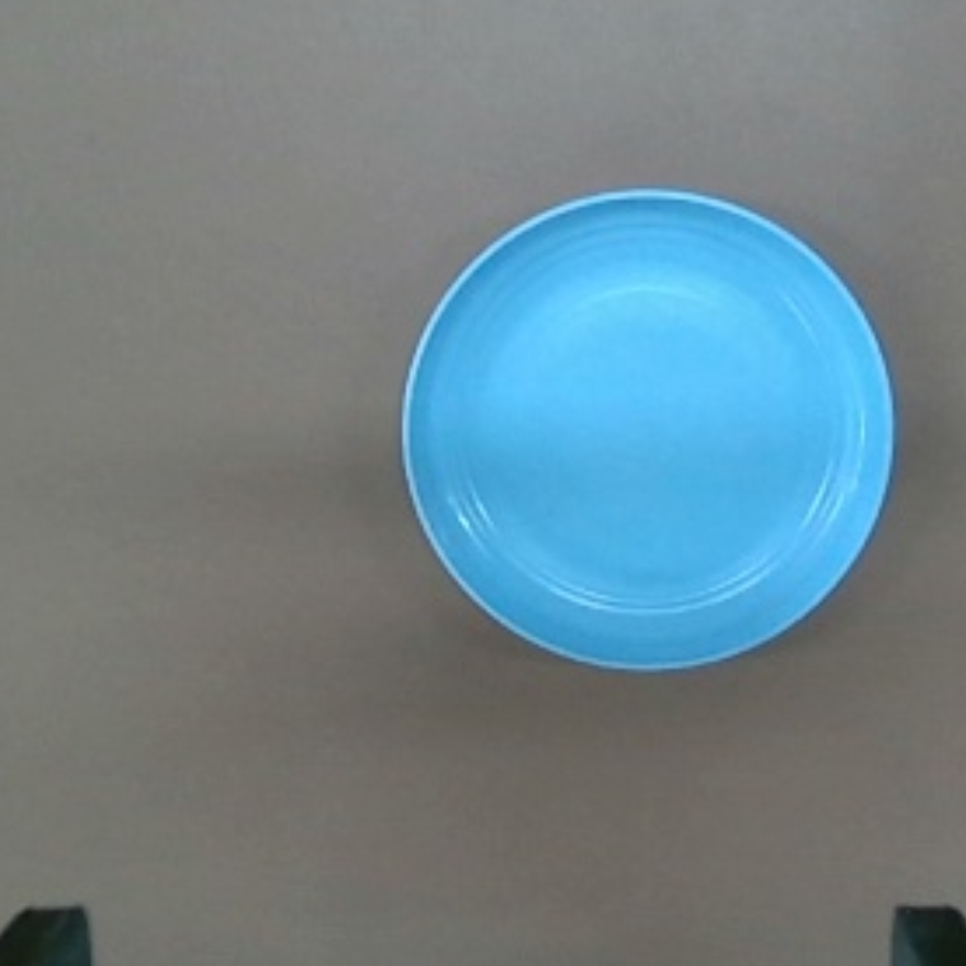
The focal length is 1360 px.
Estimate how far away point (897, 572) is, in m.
0.578
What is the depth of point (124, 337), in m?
0.564
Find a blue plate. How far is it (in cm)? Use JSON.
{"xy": [645, 435], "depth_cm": 56.0}
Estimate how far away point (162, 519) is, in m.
0.579
